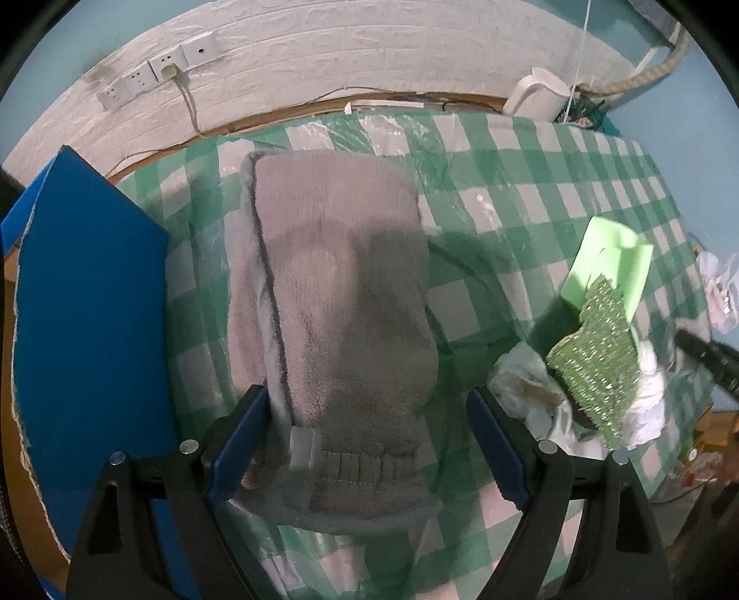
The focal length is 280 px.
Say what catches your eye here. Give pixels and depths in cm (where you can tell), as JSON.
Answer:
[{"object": "green checked tablecloth", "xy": [530, 184], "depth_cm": 19.4}, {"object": "white kettle", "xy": [536, 97], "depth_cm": 45.3}, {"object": "light green sponge", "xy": [610, 262]}, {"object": "sparkly green scrubber", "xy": [596, 364], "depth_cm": 11.9}, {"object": "grey fleece mitten", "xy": [342, 295], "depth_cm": 11.9}, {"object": "blue board", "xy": [87, 323]}]

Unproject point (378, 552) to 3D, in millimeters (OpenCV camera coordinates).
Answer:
(7, 146, 125)

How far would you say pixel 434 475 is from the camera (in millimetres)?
146

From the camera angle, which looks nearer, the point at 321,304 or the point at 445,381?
the point at 321,304

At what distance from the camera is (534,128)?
0.193 meters

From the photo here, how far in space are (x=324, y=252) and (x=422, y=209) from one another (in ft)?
0.288

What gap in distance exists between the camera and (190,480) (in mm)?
54

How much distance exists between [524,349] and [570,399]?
4.6 cm

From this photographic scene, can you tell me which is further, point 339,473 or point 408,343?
point 408,343

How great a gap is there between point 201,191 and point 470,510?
0.279m

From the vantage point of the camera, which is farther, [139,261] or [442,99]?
[442,99]

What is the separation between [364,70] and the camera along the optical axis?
0.529 meters

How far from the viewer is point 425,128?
0.179 metres

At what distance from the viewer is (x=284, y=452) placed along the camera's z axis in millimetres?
98

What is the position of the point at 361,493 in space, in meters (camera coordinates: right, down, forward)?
(-0.002, 0.069, 0.092)

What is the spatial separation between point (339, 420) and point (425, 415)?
2.80 inches

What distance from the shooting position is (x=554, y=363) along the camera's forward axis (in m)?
0.128

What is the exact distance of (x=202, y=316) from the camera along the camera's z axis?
0.143 m
